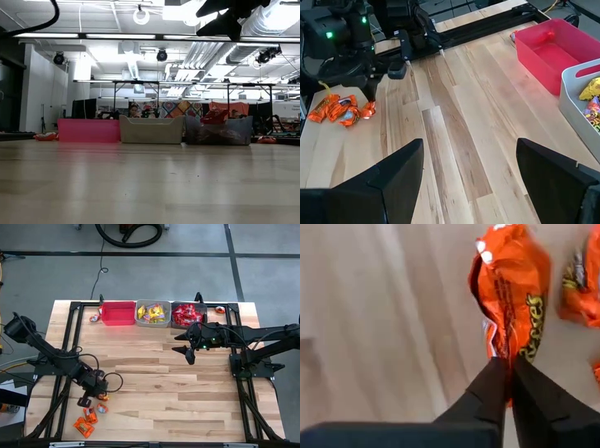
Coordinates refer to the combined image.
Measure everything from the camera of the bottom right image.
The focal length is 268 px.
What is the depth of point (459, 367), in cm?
12.2
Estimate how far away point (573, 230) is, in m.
0.128
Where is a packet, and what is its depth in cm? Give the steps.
Position in the image: (513, 305)
Edges: (469, 283), (547, 296)
Apparent span = sqrt((547 - 469)^2 + (296 - 283)^2) = 79 px
Actual span ≈ 3.1 cm
Depth = focal length * actual span / apparent span = 268 * 3.1 / 79 = 10.5 cm
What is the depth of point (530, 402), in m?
0.073
